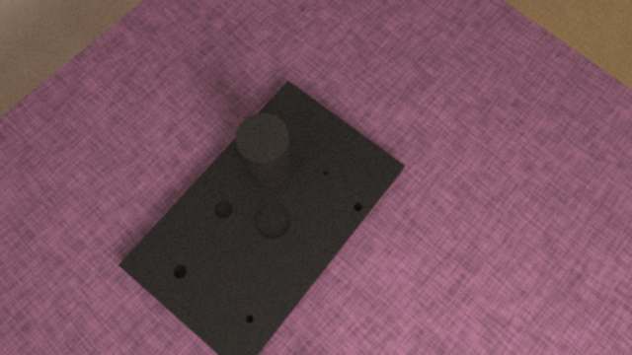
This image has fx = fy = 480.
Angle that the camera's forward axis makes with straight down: 18°
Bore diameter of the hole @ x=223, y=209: 1.4 cm
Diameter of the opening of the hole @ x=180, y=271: 1.0 cm
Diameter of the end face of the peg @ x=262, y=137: 3.5 cm
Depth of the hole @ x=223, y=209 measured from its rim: 0.5 cm
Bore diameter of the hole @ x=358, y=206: 0.7 cm
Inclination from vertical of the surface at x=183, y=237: 90°
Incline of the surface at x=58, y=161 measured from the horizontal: 0°
